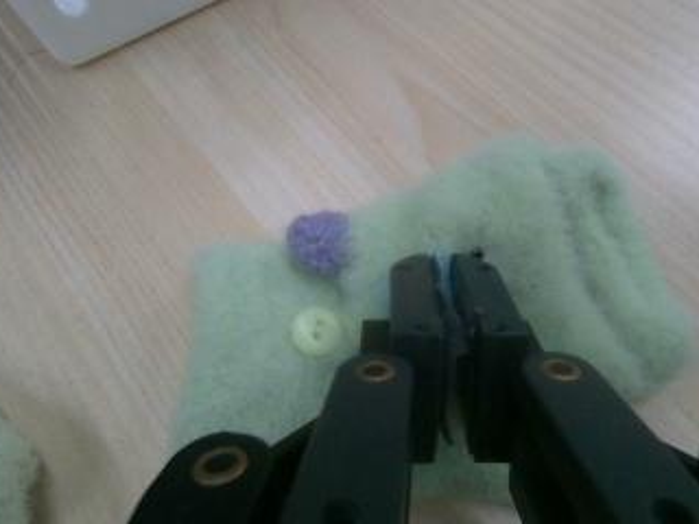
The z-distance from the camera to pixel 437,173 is 14.5 centimetres.
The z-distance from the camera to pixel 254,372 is 9.9 centimetres.
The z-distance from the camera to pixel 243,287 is 12.9 centimetres.
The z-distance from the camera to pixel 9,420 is 12.0 centimetres.
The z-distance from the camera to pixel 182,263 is 13.6 centimetres.
